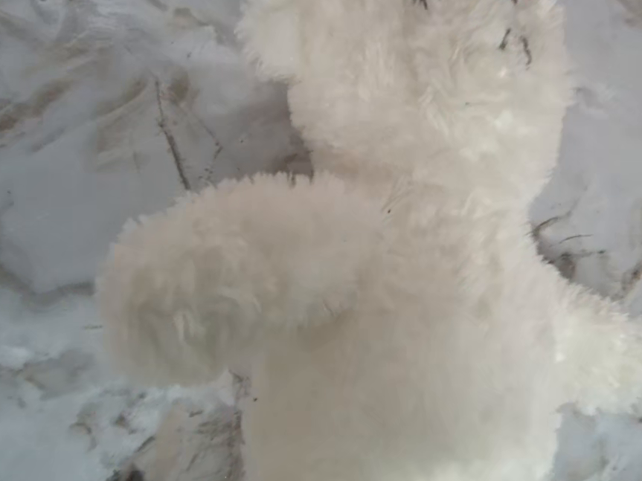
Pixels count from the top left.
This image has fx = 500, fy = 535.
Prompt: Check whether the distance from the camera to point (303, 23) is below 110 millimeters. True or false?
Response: False

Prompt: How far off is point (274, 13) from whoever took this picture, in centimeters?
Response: ~20.3 centimeters

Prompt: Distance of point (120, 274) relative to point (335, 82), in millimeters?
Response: ~95 millimeters

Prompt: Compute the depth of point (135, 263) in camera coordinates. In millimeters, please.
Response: ~123 millimeters

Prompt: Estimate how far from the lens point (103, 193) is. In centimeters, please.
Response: ~22.7 centimeters

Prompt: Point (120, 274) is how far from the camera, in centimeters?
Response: ~12.4 centimeters

